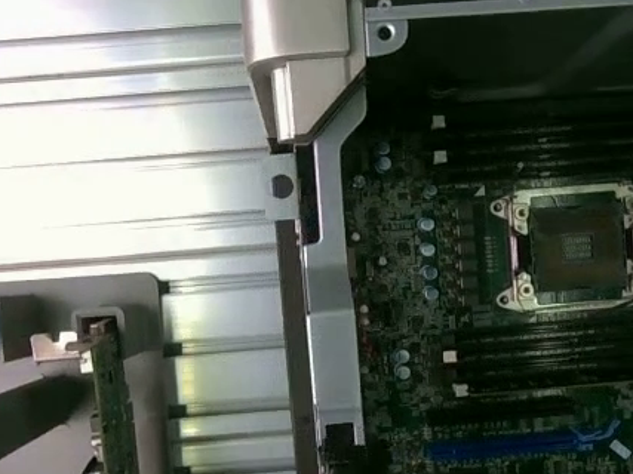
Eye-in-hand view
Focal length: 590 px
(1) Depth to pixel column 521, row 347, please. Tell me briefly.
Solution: It's roughly 34.7 cm from the lens.
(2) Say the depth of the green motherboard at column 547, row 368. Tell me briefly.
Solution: 34.6 cm.
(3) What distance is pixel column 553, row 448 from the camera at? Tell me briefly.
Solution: Estimated at 34.2 cm.
